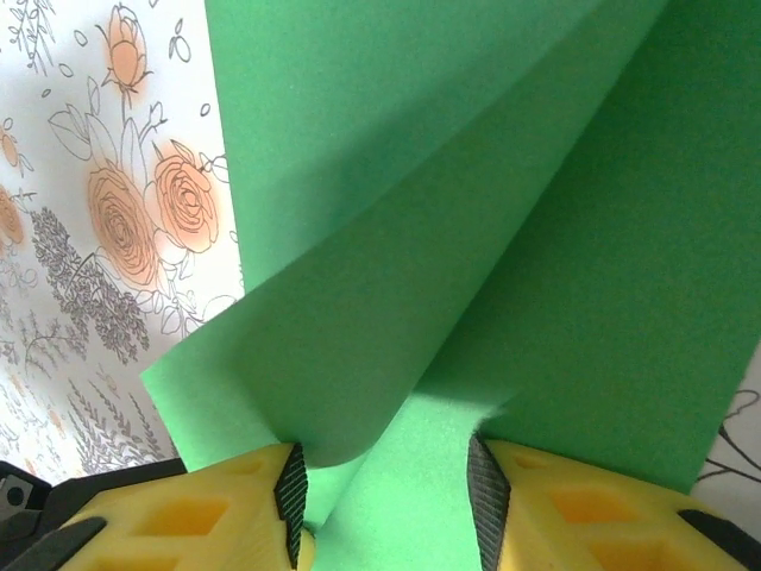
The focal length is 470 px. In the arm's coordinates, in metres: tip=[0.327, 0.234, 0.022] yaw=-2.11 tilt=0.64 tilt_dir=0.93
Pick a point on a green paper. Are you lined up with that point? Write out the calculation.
Green paper: at (609, 332)
Spot straight below the gripper: (417, 434)
Offset right in the picture ≈ 0.033 m
Offset up in the picture ≈ 0.035 m
Picture right, in the arm's axes = (cos(yaw), sin(yaw)) = (cos(-2.11), sin(-2.11)) = (-0.513, -0.858)
Picture up, in the arm's axes = (-sin(yaw), cos(yaw)) = (0.858, -0.513)
Move = offset right × picture right + offset up × picture up = 0.033 × (-0.513, -0.858) + 0.035 × (0.858, -0.513) = (0.013, -0.046) m
Target = tip + move = (0.327, 0.234) + (0.013, -0.046) = (0.340, 0.188) m
Length of the move = √(0.013² + (-0.046)²) = 0.048 m
Lined up (within 0.02 m)? 0.048 ≥ 0.02, so no
